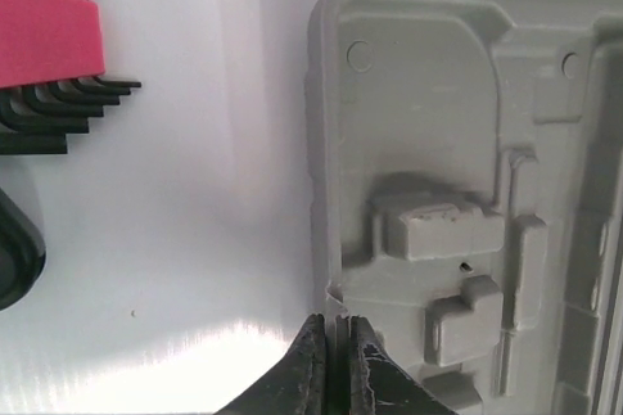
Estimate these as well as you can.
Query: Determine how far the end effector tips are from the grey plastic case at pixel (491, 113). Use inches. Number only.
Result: 3
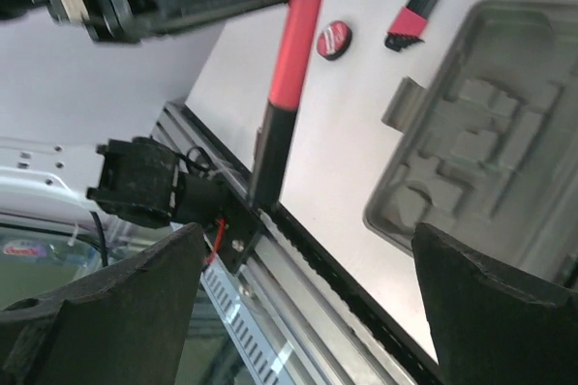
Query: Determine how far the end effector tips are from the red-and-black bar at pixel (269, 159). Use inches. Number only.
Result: 2
